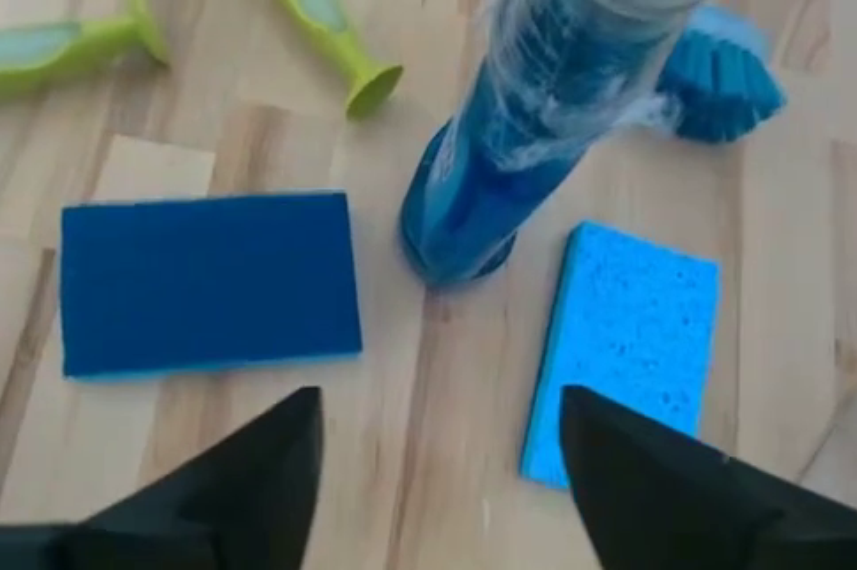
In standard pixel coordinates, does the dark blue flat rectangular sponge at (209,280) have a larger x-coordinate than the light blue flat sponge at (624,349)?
No
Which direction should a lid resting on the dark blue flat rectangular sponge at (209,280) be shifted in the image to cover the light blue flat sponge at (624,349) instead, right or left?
Right
